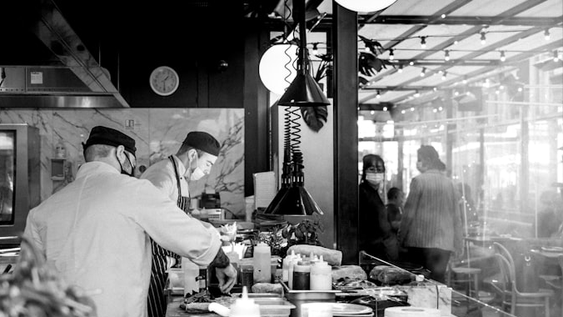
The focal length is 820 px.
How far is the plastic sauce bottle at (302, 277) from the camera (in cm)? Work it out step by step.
Opposite edges: (301, 262), (300, 290)
Actual size ≈ 14.0 cm
Apparent size = √((301 − 300)² + (290 − 262)²) = 28 px
Depth = focal length × actual size ÷ apparent size = 820 × 14.0 ÷ 28 = 410.0 cm
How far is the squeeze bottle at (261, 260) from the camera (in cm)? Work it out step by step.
Opposite edges: (262, 242), (262, 283)
Actual size ≈ 22.3 cm
Apparent size = 283 − 242 = 41 px
Depth = focal length × actual size ÷ apparent size = 820 × 22.3 ÷ 41 = 446.0 cm
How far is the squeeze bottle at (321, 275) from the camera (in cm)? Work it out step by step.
Opposite edges: (321, 256), (321, 290)
Actual size ≈ 16.8 cm
Apparent size = 290 − 256 = 34 px
Depth = focal length × actual size ÷ apparent size = 820 × 16.8 ÷ 34 = 405.2 cm
